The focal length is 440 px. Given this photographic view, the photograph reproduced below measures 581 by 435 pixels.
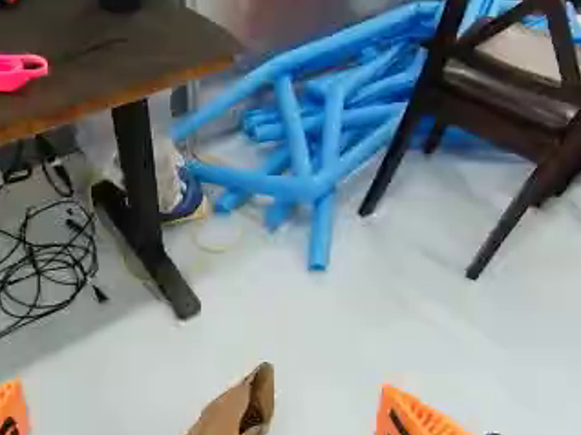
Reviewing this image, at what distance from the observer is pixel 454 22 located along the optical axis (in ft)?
3.620

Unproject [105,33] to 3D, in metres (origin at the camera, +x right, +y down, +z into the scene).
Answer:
(-0.278, -0.271, 0.668)

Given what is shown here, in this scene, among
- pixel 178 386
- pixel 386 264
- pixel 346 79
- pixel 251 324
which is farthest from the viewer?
pixel 346 79

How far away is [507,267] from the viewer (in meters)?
1.371

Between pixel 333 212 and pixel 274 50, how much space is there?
60.6 centimetres

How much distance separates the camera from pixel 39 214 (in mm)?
1243

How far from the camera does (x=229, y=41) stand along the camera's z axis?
706 millimetres

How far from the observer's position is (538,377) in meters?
1.117

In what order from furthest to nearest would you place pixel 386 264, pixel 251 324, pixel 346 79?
pixel 346 79
pixel 386 264
pixel 251 324

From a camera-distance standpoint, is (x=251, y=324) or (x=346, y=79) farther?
(x=346, y=79)

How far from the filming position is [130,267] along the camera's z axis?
115.1cm

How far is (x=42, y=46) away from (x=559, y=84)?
96.0 centimetres

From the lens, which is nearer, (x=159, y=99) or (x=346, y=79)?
(x=159, y=99)

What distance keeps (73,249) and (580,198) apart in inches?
64.37

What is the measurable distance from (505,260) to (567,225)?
30.3 centimetres

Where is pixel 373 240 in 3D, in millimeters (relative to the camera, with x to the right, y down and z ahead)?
(236, 78, 1372)

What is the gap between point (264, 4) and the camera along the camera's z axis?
142.7 cm

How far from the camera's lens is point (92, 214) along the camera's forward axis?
1275mm

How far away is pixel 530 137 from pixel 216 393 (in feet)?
2.913

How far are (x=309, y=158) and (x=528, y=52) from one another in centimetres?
58.1

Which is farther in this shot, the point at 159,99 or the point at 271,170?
the point at 271,170

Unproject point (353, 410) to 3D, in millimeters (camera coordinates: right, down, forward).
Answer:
(143, 435, 964)

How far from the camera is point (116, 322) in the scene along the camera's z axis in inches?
40.12
